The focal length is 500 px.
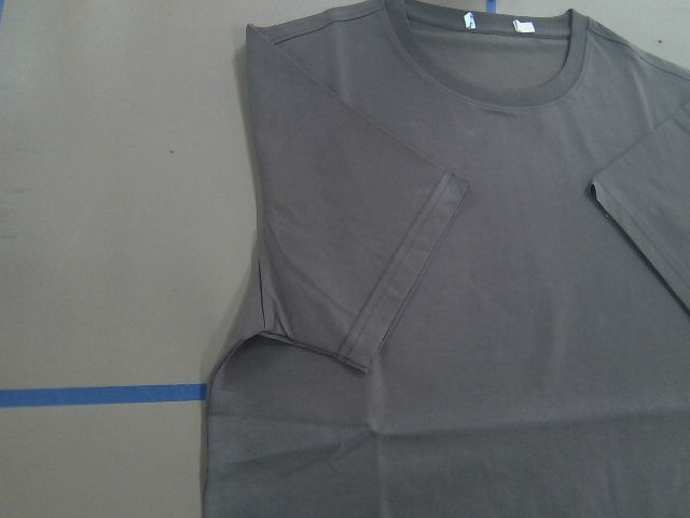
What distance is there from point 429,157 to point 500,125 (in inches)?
2.98

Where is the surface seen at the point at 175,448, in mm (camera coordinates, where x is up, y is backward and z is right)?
(-111, -299, -101)

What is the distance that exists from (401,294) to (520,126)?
0.620 feet

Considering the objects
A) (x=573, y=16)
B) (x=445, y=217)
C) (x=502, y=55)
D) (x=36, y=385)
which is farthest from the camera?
(x=573, y=16)

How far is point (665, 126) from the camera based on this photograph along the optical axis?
1.511 feet

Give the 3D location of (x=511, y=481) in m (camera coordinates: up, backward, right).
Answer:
(-0.146, -0.332, 0.110)

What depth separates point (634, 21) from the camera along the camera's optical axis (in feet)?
1.634

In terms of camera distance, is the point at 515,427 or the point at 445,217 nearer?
the point at 515,427

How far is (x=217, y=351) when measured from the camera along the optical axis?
0.321m

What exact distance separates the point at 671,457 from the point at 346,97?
361 mm

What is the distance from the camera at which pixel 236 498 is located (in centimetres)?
29.6

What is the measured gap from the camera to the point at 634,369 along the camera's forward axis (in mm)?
375

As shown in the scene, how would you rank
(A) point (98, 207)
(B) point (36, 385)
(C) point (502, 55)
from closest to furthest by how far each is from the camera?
(B) point (36, 385) < (A) point (98, 207) < (C) point (502, 55)

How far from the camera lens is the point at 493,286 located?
0.374 metres

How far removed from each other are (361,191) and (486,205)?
0.101 m

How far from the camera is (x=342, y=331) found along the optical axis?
0.339m

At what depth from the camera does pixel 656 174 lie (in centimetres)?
43.9

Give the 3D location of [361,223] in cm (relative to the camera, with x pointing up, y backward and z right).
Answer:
(2.8, -36.7, 1.2)

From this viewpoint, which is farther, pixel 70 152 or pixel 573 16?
pixel 573 16

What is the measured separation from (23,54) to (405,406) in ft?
1.193

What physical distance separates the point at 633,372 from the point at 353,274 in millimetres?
224

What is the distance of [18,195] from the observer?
0.325 metres
